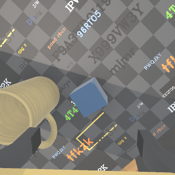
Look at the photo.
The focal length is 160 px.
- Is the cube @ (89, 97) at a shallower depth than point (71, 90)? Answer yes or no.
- Yes
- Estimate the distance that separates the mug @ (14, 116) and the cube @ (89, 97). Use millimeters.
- About 119 millimeters apart.
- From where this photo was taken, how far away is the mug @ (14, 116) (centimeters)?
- 26.0 centimeters.
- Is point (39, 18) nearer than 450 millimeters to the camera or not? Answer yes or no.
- Yes
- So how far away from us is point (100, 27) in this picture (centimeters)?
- Somewhere near 26.9 centimeters.
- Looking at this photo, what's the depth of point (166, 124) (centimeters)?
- 29.0 centimeters.
